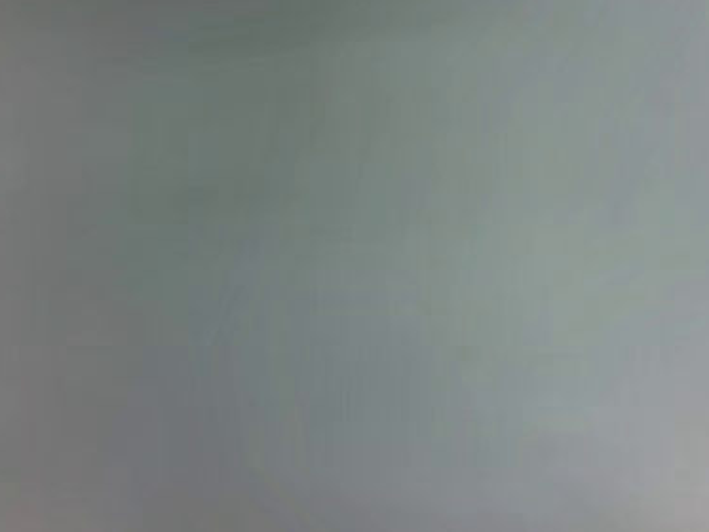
How far from the camera would you say the spot at (x=272, y=251) is, in metres? Tell me briefly.

Approximately 0.268 metres.

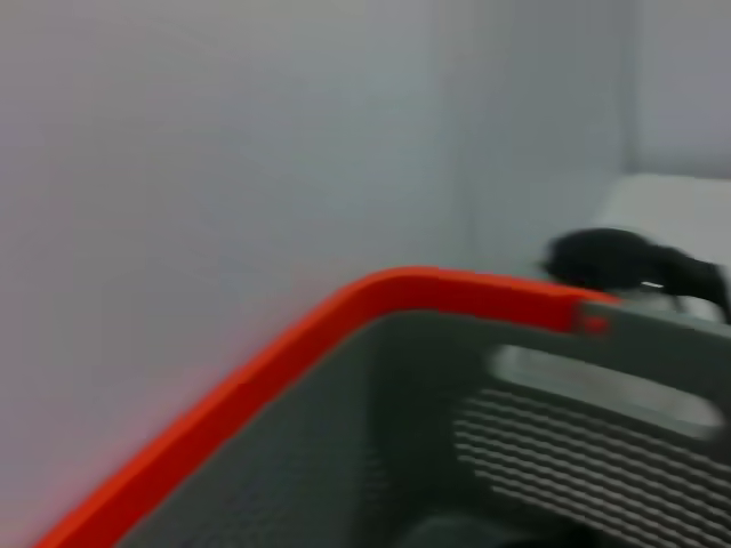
How far from the camera would you say the spot at (x=698, y=284) is, in metres? Tell me briefly.

Approximately 0.467 metres.

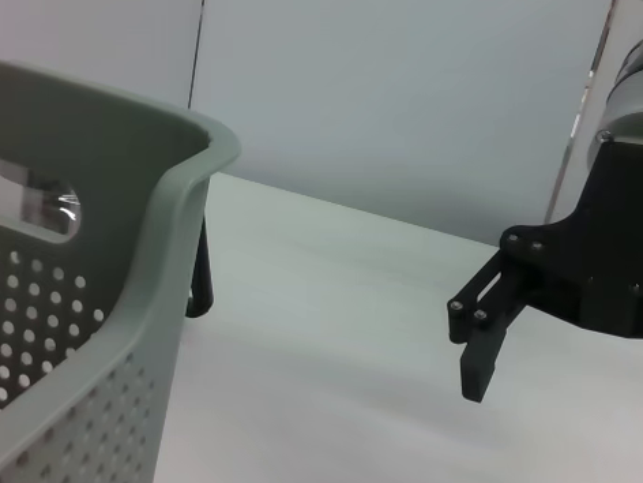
How far from the camera would you say the spot at (x=86, y=161) is, in metres? Tell me briefly.

Approximately 0.302 metres.

